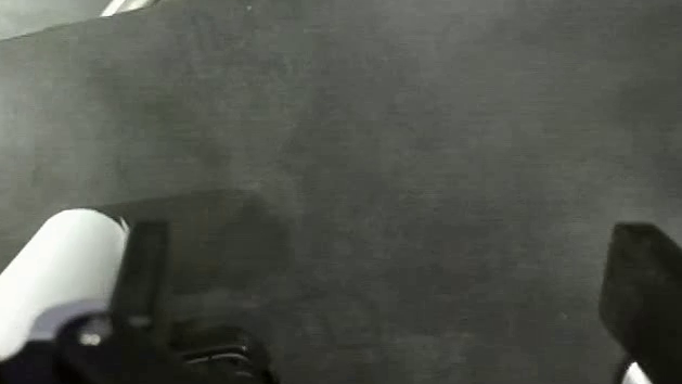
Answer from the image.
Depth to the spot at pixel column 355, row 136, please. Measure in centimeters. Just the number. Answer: 49.4
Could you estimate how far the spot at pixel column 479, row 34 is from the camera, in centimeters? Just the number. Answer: 48.6
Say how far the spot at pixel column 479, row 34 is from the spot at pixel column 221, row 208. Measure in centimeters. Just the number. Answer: 19.0
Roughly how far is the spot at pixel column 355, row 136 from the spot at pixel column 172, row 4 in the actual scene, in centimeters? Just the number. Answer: 13.6
